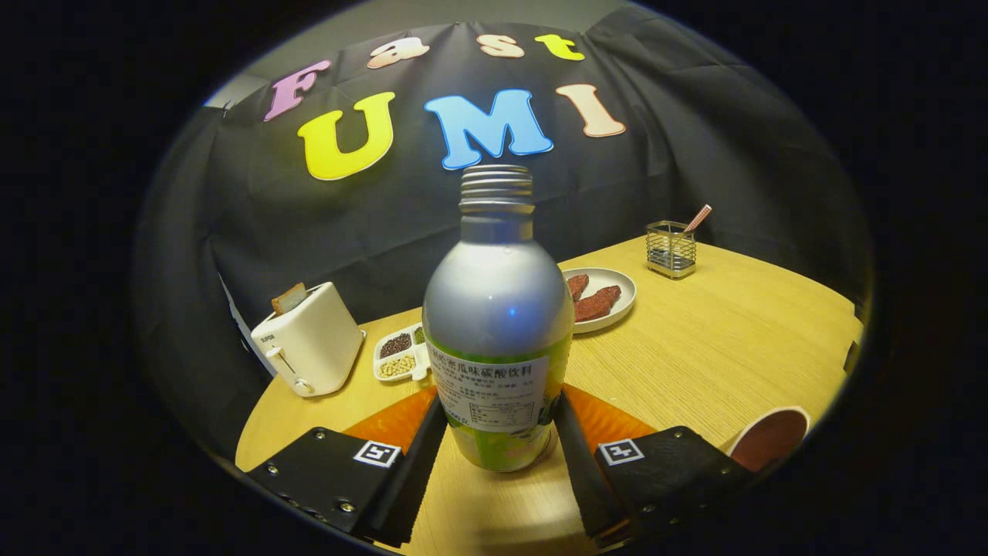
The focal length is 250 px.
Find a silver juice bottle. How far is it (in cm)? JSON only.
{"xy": [498, 309], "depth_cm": 7.9}
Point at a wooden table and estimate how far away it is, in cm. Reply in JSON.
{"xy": [710, 340], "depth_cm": 25.0}
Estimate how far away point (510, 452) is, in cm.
11.2
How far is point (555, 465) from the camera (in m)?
0.169
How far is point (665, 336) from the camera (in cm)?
28.8
